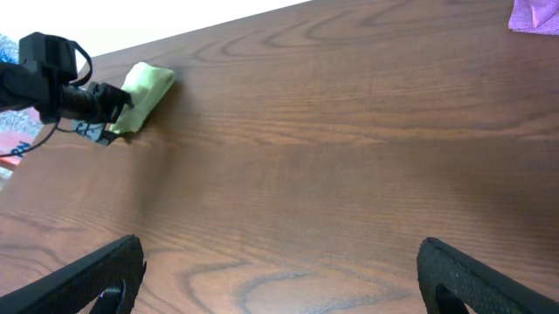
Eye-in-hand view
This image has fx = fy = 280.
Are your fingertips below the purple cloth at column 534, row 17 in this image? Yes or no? Yes.
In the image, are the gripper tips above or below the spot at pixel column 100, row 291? Above.
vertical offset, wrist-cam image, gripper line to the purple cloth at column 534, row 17 Up: 8.2 centimeters.
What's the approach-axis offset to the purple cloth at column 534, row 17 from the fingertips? ~31.2 centimeters.
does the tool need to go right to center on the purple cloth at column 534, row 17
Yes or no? Yes.
